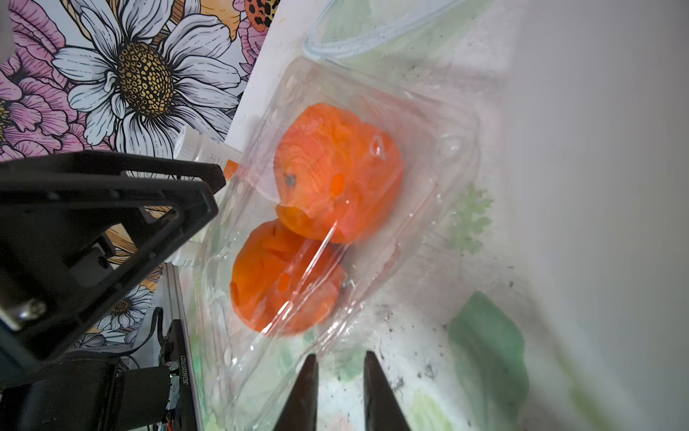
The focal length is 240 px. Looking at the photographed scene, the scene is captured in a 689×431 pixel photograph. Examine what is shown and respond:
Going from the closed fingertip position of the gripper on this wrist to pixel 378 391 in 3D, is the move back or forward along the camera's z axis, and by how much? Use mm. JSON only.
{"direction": "back", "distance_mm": 23}

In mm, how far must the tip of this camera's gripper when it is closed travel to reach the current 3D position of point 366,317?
61

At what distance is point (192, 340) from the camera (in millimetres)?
340

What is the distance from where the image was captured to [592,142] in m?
0.098

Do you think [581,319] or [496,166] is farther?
[496,166]

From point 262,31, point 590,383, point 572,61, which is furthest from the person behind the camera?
point 262,31

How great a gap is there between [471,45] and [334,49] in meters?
0.150

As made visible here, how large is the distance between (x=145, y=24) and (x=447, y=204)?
0.518 m

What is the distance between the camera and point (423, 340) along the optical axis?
0.415 ft

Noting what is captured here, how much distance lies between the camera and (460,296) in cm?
11.9

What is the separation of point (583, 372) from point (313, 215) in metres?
0.127

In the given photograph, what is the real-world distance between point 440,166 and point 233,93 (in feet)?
1.573

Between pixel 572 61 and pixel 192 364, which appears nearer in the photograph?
pixel 572 61

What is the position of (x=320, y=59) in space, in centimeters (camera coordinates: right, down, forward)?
(-1.9, -16.8, 26.3)

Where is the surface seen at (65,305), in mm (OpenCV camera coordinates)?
(-109, 30, 96)

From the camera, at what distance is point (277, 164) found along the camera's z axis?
15.4 cm

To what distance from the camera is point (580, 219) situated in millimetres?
96

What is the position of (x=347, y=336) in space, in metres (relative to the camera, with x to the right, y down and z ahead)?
(0.007, 0.069, 0.160)

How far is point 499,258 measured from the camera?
11.1 cm

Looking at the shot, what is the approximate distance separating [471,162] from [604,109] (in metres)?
0.050

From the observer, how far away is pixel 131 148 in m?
0.428

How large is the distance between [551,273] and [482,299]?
0.028 meters

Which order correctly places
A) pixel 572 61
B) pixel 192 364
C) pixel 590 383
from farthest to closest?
pixel 192 364 → pixel 572 61 → pixel 590 383

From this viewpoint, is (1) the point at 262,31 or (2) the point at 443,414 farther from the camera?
(1) the point at 262,31

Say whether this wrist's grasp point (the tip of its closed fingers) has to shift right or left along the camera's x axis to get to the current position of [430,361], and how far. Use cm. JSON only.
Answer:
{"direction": "right", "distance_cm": 4.6}

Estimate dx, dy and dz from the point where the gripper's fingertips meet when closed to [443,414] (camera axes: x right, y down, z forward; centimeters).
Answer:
(4.9, 3.3, 1.8)

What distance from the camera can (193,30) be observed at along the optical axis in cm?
41.1
